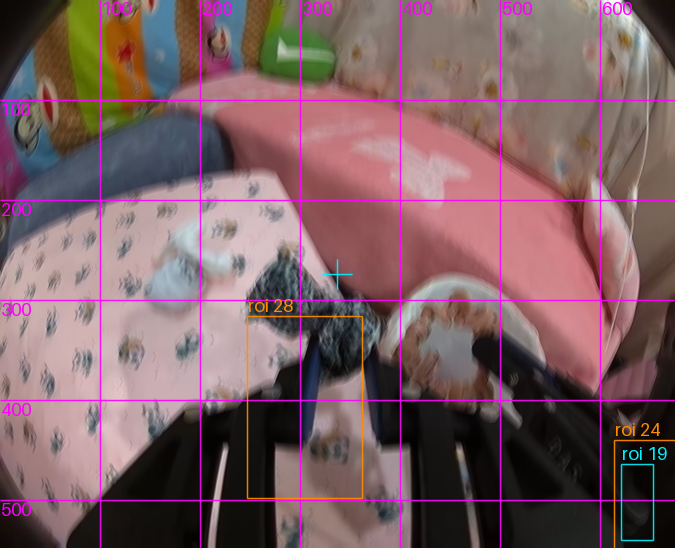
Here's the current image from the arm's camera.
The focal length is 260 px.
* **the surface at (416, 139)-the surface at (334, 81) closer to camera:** the surface at (416, 139)
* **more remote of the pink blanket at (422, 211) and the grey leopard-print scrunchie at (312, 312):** the pink blanket
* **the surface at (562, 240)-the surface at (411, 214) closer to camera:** the surface at (411, 214)
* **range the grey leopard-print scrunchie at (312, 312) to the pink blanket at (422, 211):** 0.331 metres
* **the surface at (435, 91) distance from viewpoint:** 0.747 metres
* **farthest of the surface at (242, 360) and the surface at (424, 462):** the surface at (242, 360)
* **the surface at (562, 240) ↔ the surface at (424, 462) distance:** 0.669 metres
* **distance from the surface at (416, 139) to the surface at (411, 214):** 0.358 metres
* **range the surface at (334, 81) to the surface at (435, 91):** 0.494 metres
